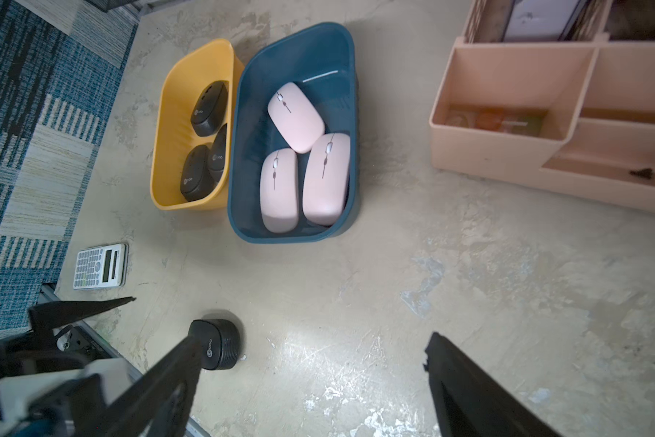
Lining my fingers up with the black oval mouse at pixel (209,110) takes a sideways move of 7.0 inches to the left.
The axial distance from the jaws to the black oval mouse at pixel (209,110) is 15.0 inches.
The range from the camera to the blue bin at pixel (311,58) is 13.2 inches.
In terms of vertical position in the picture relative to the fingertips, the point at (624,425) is further down.
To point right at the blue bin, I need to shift 0.2 inches to the left and 4.7 inches up.
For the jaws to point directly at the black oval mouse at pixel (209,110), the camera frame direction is up.
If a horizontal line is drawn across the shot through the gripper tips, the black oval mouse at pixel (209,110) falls above it.
